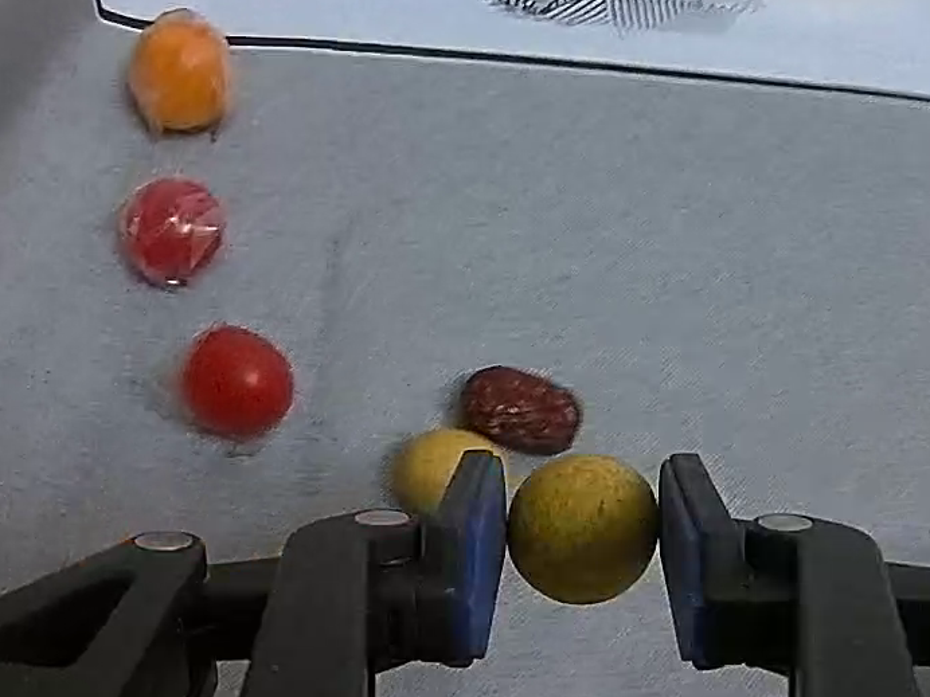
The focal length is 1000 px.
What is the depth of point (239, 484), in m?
0.256
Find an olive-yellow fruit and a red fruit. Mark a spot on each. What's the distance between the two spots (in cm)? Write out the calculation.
Olive-yellow fruit: pixel (583, 521), depth ≈ 14.1 cm
Red fruit: pixel (239, 388), depth ≈ 25.0 cm
Gap across the image ≈ 9.1 cm
Depth gap = 25.0 - 14.1 = 10.9 cm
Straight-line distance = √(gap across the image² + depth gap²) = √(9.1² + 10.9²) = 14.2 cm
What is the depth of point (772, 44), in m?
0.420
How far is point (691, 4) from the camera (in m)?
0.425
